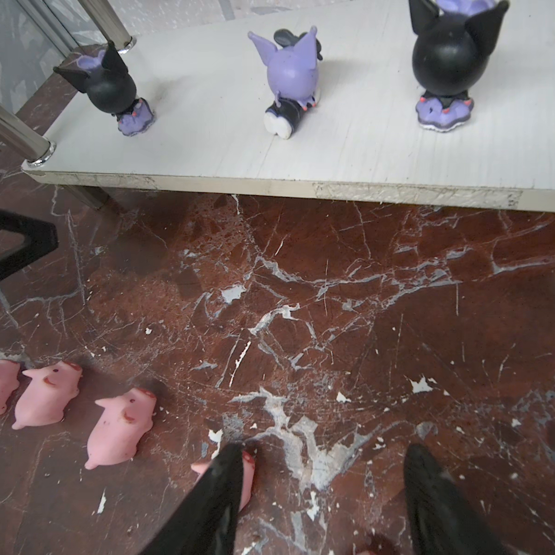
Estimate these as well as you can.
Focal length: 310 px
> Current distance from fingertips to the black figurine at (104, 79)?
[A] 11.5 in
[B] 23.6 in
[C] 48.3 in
[A] 11.5 in
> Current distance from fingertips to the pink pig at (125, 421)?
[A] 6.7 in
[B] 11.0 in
[A] 6.7 in
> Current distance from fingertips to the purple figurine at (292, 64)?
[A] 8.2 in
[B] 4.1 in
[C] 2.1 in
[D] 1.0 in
[A] 8.2 in
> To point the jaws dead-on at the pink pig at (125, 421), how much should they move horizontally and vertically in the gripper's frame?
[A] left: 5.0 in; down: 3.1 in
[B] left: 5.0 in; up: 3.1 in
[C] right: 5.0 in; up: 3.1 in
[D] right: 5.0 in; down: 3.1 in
[A] left: 5.0 in; down: 3.1 in
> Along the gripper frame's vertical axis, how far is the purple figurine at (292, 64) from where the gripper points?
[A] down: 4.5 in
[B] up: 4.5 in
[B] up: 4.5 in
